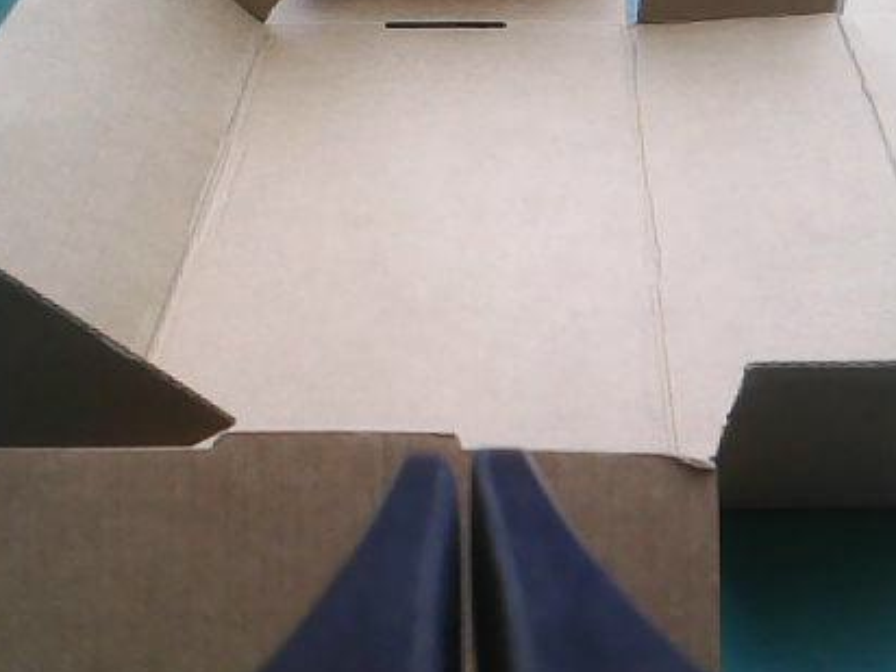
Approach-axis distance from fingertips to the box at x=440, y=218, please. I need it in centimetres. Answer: 26.0
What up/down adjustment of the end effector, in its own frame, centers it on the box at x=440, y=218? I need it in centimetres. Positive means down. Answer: 5.3
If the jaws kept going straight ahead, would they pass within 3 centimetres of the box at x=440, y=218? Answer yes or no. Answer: No.
